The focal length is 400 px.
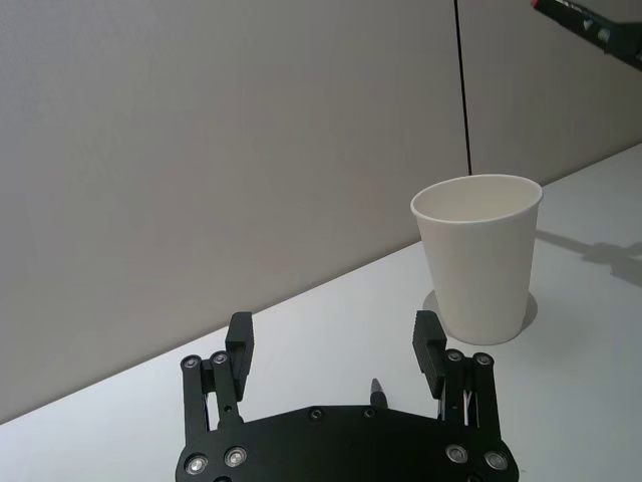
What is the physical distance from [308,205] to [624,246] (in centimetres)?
30.8

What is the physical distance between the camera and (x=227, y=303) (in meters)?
0.418

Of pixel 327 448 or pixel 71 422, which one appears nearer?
pixel 327 448

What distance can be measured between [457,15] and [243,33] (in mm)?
230

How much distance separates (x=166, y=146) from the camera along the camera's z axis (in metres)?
0.343

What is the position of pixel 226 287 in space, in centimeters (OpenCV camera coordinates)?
(-9.8, 4.7, 41.1)

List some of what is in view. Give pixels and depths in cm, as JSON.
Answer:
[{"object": "cup", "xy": [479, 256], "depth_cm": 25.9}]

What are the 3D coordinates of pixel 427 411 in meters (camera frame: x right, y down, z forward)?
(0.072, 0.113, 0.264)

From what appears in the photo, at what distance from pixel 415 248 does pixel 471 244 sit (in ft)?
0.697

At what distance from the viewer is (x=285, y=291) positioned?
442mm

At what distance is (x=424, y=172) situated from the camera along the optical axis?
461 mm

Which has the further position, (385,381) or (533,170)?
(533,170)

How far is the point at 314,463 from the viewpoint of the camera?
3.81 inches

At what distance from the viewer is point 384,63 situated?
1.298 feet

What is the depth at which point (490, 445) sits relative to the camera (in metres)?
0.100

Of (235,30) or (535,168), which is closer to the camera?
(235,30)

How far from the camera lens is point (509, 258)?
0.260 metres

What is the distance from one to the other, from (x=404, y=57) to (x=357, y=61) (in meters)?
0.055
